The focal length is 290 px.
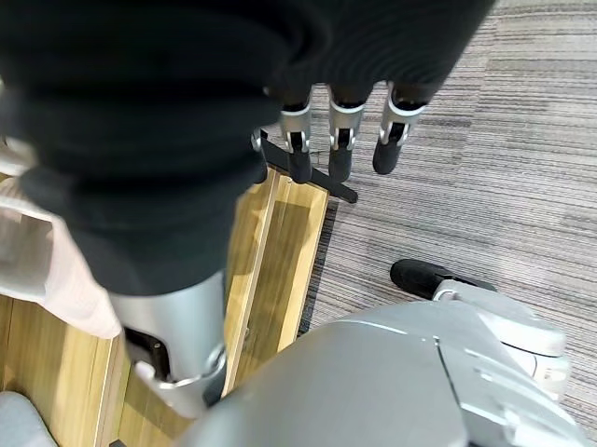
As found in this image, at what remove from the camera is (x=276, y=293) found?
57.0 centimetres

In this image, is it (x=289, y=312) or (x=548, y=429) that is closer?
(x=548, y=429)

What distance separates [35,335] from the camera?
0.325 metres

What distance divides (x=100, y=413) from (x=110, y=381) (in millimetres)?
34

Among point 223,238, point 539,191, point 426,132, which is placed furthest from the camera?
point 426,132

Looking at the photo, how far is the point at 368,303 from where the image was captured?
23.37 inches

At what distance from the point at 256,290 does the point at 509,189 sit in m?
0.483

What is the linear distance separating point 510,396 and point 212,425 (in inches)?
3.13

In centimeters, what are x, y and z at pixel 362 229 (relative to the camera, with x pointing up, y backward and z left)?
(2.1, -60.2, -15.8)

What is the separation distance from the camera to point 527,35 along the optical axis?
48.1 centimetres

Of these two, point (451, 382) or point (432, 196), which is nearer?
point (451, 382)

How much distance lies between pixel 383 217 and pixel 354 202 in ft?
0.222

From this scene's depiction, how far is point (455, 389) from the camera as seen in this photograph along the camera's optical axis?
0.246 feet

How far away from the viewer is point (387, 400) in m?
0.066

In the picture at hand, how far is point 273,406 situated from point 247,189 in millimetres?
43

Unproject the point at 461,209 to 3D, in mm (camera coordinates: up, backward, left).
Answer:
(53, -523, -313)

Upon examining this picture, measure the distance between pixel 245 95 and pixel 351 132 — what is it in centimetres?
11.6

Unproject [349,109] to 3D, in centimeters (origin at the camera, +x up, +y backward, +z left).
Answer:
(5.9, -13.1, -2.8)

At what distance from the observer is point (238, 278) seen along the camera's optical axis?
403 mm

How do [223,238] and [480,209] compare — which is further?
[480,209]

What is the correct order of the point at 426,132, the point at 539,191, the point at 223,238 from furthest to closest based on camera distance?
the point at 426,132
the point at 539,191
the point at 223,238

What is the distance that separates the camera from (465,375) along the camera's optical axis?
0.083 metres

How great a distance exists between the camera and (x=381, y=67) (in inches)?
2.42
